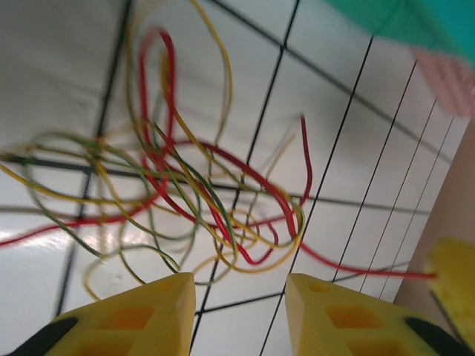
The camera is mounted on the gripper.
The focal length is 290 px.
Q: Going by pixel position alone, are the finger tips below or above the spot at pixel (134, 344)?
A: The finger tips appear above the spot at pixel (134, 344) in the image.
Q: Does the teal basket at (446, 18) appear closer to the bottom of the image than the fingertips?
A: No.
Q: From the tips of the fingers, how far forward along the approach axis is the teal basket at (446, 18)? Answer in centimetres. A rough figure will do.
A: Around 4 centimetres to go.
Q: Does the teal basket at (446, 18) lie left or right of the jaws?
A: Right, no doubt.
